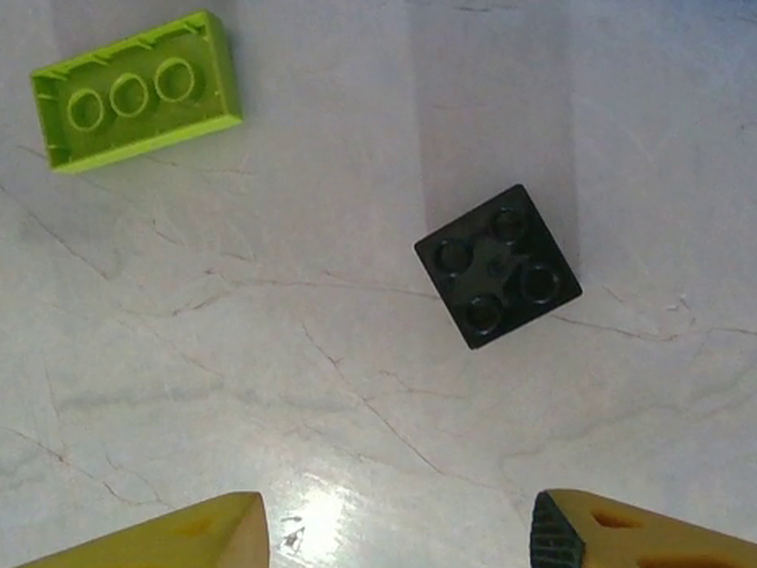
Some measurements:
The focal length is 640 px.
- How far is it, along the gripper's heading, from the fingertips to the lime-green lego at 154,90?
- 5.1 in
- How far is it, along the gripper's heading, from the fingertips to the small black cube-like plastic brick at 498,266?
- 3.0 in
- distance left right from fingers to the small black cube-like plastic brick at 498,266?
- 1.0 in right
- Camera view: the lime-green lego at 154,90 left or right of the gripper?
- left
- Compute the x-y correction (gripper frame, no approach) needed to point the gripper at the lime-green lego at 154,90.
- 2.9 in left and 1.6 in up
